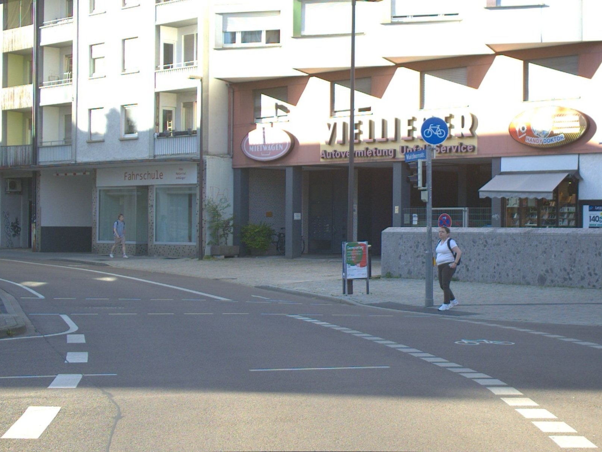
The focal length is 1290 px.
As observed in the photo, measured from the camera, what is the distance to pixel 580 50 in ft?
128

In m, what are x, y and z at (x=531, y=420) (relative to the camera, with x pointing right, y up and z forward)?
(1.92, -1.60, 10.72)

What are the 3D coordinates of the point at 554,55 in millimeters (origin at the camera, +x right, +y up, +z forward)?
(7892, 5265, 40043)

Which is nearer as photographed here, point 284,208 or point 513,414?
point 513,414

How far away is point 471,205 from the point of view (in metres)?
47.7

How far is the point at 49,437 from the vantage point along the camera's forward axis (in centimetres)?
941

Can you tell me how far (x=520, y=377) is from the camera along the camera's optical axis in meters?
14.3

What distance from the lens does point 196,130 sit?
54186 mm

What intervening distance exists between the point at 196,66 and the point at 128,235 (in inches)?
300

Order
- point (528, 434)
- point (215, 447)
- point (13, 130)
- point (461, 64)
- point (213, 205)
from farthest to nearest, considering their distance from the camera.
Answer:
point (13, 130)
point (213, 205)
point (461, 64)
point (528, 434)
point (215, 447)

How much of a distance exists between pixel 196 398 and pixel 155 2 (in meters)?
43.9

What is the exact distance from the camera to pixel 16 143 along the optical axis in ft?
206

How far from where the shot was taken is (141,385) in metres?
13.2

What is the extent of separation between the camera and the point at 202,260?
51.8 m

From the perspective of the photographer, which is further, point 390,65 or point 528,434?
point 390,65

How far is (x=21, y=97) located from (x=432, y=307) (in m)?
37.6

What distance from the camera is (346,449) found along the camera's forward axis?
9209mm

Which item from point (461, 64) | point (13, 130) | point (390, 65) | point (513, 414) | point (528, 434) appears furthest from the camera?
point (13, 130)

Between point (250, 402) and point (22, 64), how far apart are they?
5383 centimetres

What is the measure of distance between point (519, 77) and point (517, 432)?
32.6 m

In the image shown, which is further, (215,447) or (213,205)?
(213,205)

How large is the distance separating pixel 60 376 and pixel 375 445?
19.5 ft

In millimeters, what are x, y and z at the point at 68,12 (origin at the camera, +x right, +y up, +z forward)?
(-10982, 9978, 60860)
